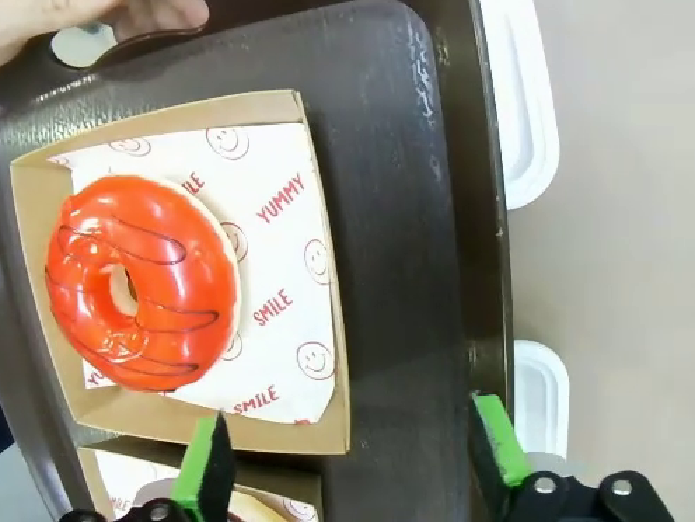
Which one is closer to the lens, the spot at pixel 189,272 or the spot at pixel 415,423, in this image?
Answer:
the spot at pixel 189,272
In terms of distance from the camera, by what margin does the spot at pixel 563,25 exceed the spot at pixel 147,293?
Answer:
approx. 162 mm
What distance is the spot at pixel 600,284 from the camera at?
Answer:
approx. 381 mm
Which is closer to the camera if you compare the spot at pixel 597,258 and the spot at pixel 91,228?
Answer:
the spot at pixel 91,228
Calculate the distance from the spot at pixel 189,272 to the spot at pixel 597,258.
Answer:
approx. 329 mm
